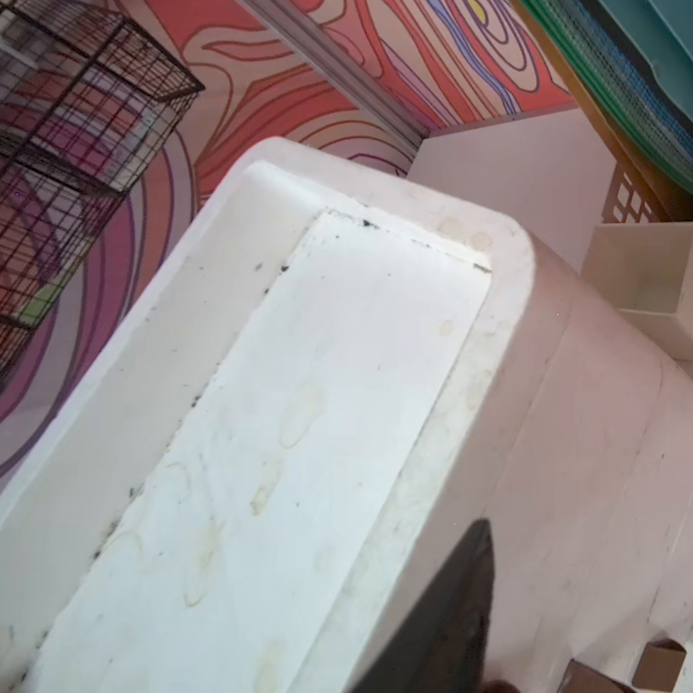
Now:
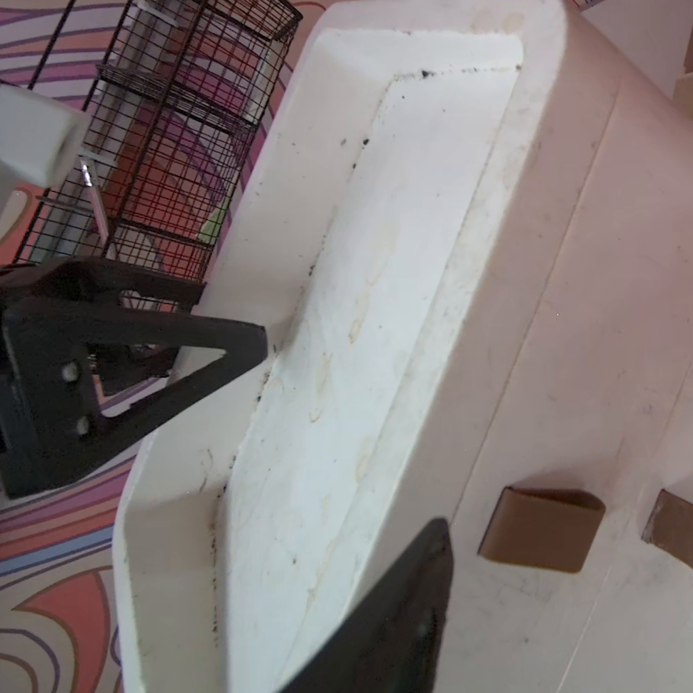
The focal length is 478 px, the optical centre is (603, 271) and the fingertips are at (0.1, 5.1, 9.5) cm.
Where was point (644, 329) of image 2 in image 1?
[571, 513]
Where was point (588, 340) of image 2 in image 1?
[524, 535]
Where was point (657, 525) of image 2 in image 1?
out of view
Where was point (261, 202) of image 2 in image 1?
[150, 328]
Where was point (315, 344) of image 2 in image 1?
[198, 500]
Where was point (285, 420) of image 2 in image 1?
[143, 595]
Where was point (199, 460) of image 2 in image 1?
out of view
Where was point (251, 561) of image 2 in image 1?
out of view
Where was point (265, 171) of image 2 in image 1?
[161, 294]
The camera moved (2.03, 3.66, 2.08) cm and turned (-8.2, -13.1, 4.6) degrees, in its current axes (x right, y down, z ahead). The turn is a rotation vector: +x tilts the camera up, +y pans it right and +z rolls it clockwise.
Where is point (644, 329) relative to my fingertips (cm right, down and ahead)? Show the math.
Same point in image 1: (571, 513)
Lens distortion: small, but non-square pixels can throw off triangulation
Depth by eye ~ 16.2 cm
Right of the camera ~ 1.4 cm
Down from the camera ~ 1.8 cm
From the fingertips = (right, down, depth) - fingertips = (1.4, 1.8, 16.2) - (0.1, 5.1, 9.5) = (1.3, -3.3, 6.7) cm
Between the fingers? no
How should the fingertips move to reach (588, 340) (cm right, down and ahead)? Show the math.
Same point in image 1: (524, 535)
Lens distortion: small, but non-square pixels can throw off triangulation
Depth by eye ~ 14.7 cm
Right of the camera = (x - centre x) * depth / focal length = (588 - 603) * 14.7 / 478 = -0.5 cm
Down from the camera = (y - centre y) * depth / focal length = (340 - 271) * 14.7 / 478 = 2.1 cm
From the fingertips = (right, down, depth) - fingertips = (-0.5, 2.1, 14.7) - (0.1, 5.1, 9.5) = (-0.6, -3.0, 5.2) cm
Between the fingers? no
